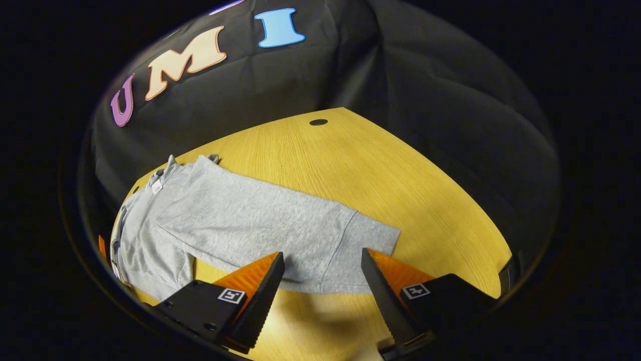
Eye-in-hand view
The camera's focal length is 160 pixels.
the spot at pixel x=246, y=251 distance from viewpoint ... 6.4 in
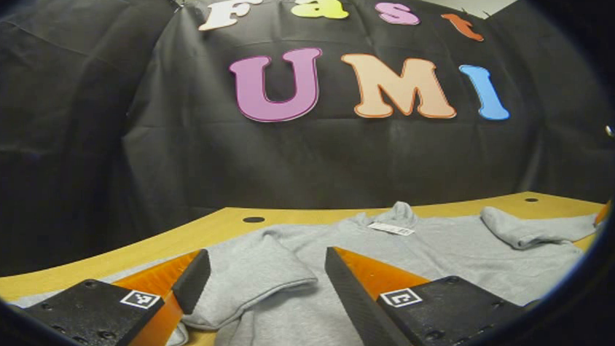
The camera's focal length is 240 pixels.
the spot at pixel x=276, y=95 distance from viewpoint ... 25.8 in
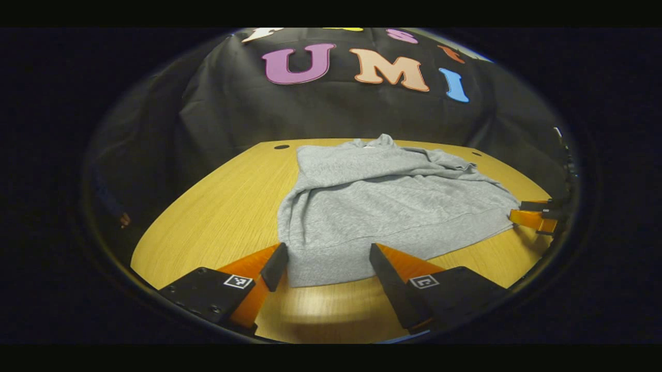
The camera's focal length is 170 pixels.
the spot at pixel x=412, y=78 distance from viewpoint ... 18.9 in
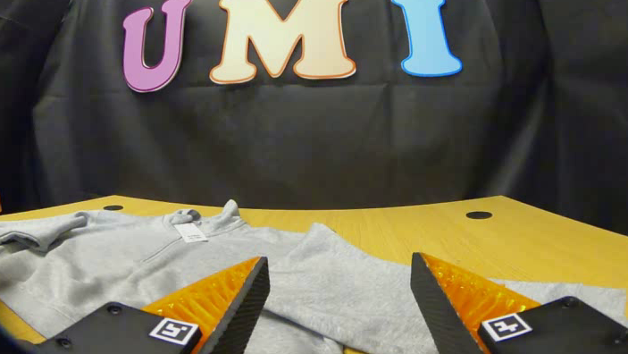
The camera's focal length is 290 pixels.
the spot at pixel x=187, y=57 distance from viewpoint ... 25.9 in
